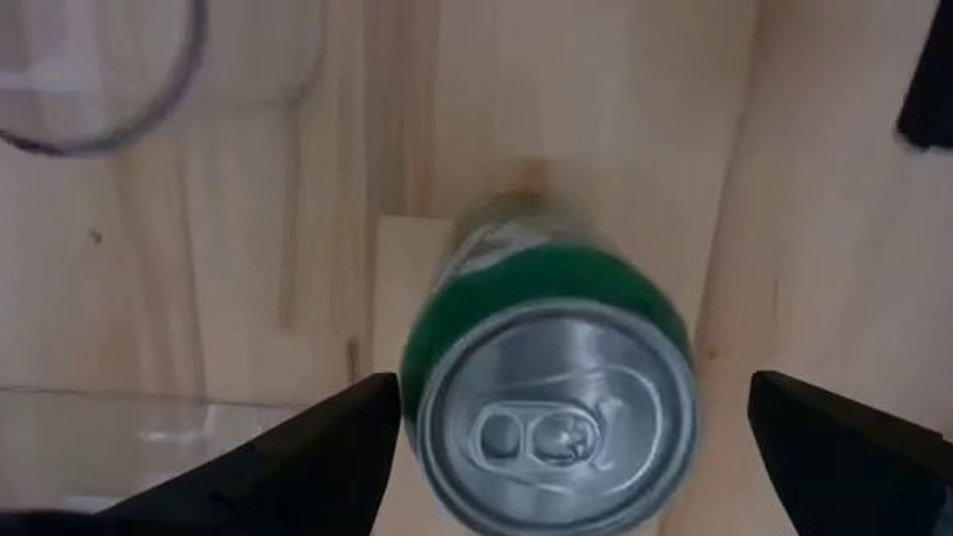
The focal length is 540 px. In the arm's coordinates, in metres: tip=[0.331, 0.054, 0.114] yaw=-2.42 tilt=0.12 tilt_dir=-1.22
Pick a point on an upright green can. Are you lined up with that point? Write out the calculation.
Upright green can: pixel (557, 415)
Spot straight below the gripper: (570, 399)
Offset right in the image: about -0.004 m
Offset up in the image: about 0.000 m
Image right, in the arm's axes = (cos(yaw), sin(yaw)) = (cos(-2.42), sin(-2.42)) = (-0.751, -0.661)
Image up, in the arm's axes = (-sin(yaw), cos(yaw)) = (0.661, -0.751)
Move = offset right * image right + offset up * image up = -0.004 * (-0.751, -0.661) + 0.000 * (0.661, -0.751) = (0.003, 0.003) m
Goal = tip + move = (0.331, 0.054) + (0.003, 0.003) = (0.334, 0.057) m
Distance to move = sqrt(0.003^2 + 0.003^2) = 0.004 m
Lined up (within 0.02 m)? 0.004 < 0.02, so yes
